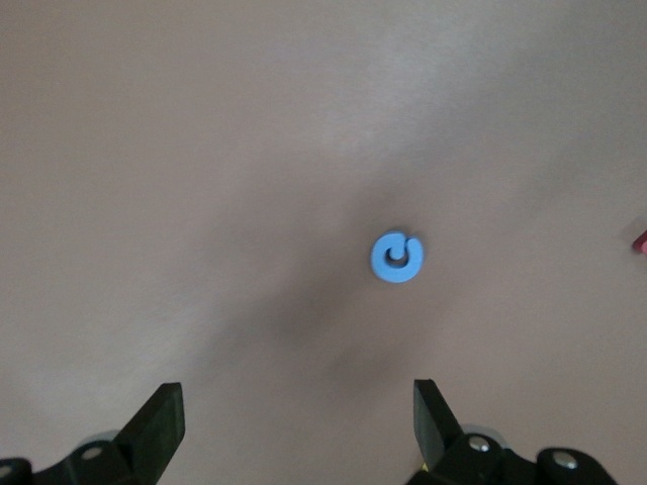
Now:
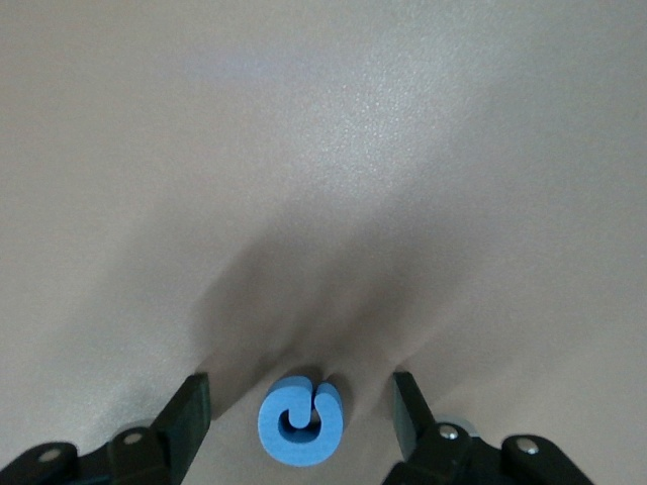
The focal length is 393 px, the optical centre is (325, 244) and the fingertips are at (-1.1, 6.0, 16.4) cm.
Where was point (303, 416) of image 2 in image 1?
[399, 251]
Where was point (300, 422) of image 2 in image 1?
[397, 255]
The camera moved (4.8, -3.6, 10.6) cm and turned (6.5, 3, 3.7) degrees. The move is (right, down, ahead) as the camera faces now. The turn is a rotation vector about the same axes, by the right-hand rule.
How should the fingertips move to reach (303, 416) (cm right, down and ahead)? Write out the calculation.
Same point in image 1: (399, 251)
Lens distortion: small
Without the rotation = (399, 251) rotated by (-6.5, -3, -3.7) degrees = (380, 291)
Shift in y = 291 - 416 = -125 px
Pixels from centre = 291 - 244 = 47 px
Depth = (focal length × move down - pixels from centre × move ahead) / shift = (393 × (-3.6) - 47 × 10.6) / (-125) = (-1414.8 - 498.2) / (-125) = -1913 / (-125) = 15.3 cm
Right of the camera = (x - centre x) × depth / focal length = (303 - 325) × 15.3 / 393 = -0.9 cm
Down from the camera = (y - centre y) × depth / focal length = (416 - 244) × 15.3 / 393 = 6.7 cm
Offset = (right, down, depth) - fingertips = (-0.9, 6.7, 15.3) - (-1.1, 6.0, 16.4) = (0.2, 0.7, -1.1) cm
Would the fingertips close on that exact spot? yes
